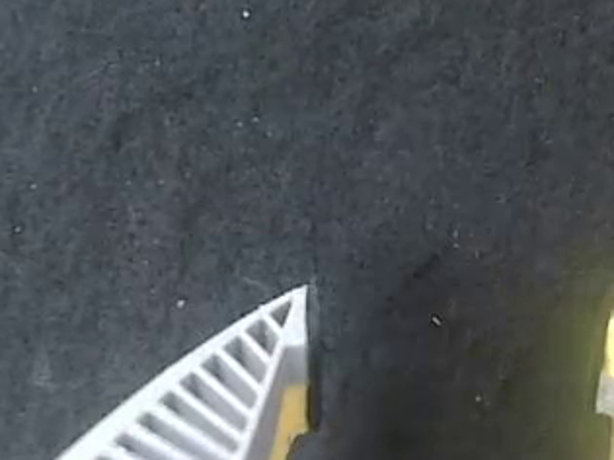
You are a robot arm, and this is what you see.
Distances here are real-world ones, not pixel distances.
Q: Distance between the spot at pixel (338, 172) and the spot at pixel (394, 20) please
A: 3 centimeters.
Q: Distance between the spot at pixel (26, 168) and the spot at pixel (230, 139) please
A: 3 centimeters.
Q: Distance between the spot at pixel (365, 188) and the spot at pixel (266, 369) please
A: 4 centimeters.
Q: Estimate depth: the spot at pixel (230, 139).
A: 15 centimeters.
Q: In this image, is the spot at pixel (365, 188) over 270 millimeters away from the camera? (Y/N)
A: N.
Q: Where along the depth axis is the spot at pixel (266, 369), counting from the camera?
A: 11 centimeters.
